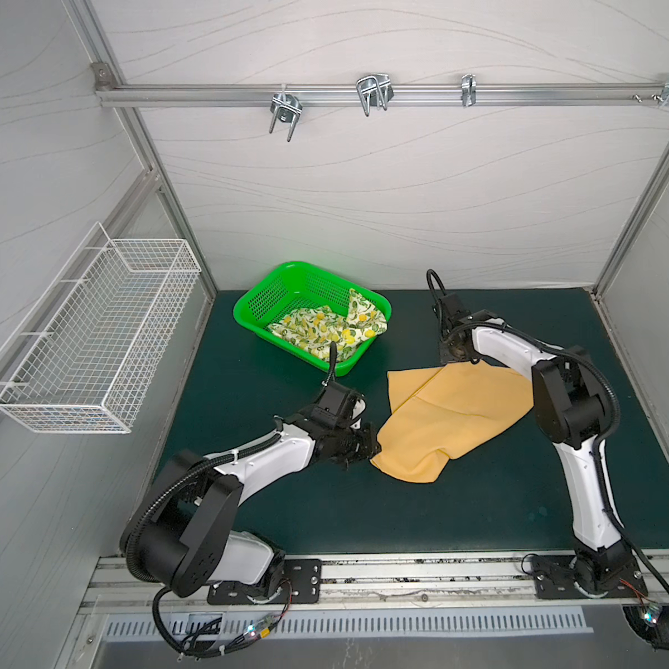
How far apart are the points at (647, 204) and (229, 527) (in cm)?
114.0
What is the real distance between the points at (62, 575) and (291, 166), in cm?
90.0
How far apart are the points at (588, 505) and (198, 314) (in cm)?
110.2
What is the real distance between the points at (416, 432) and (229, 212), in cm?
73.1
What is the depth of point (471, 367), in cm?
101.9
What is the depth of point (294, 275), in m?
1.173
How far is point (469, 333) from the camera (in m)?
0.781
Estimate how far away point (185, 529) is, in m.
0.430
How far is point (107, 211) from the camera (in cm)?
82.4
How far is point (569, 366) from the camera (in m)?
0.647
